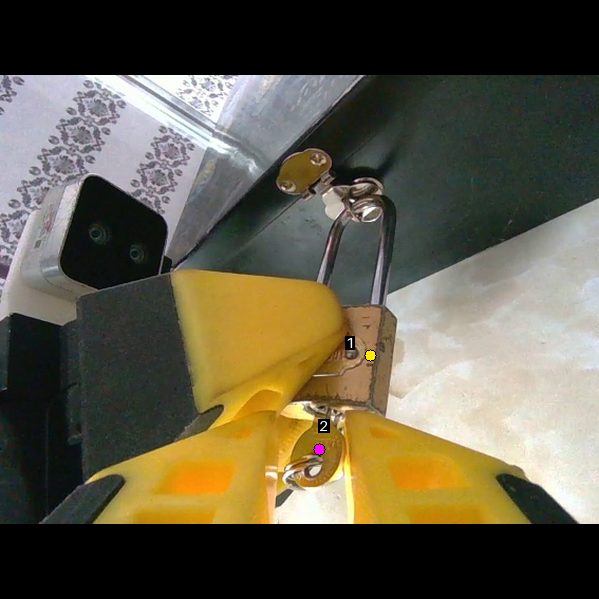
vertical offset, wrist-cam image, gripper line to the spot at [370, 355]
0.6 inches up.
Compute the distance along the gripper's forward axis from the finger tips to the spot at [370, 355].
0.3 inches.
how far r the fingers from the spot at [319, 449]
0.2 inches.
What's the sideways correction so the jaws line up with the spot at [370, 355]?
0.5 inches right.
